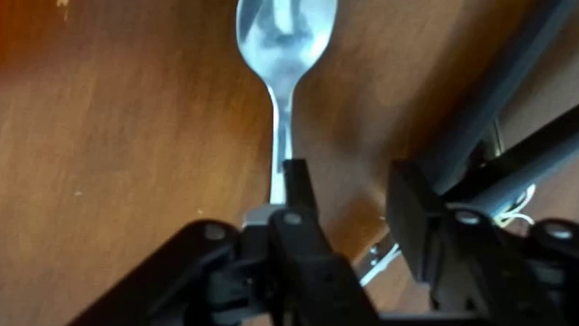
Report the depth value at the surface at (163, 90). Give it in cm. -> 16.6 centimeters
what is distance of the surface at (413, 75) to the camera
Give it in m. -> 0.182 meters
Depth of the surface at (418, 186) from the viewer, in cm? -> 15.0 centimeters
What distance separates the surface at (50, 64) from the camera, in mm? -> 155 millimeters
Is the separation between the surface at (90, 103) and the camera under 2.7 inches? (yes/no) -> No
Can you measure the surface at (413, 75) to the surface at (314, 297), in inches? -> 4.3 inches
